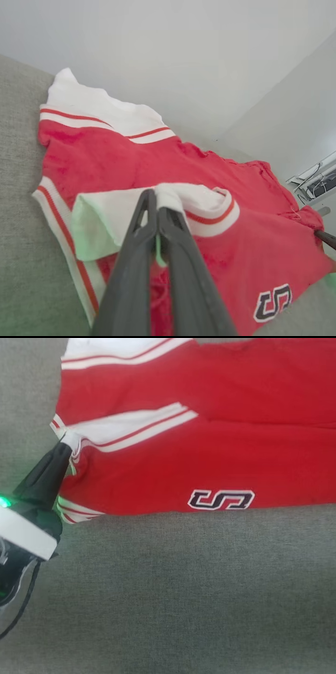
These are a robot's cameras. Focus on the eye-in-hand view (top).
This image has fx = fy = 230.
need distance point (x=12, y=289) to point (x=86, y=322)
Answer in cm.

roughly 4.5 centimeters

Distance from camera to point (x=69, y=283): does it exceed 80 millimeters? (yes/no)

yes

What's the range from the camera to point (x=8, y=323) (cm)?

roughly 10.7 centimeters

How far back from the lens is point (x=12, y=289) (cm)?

roughly 11.7 centimeters

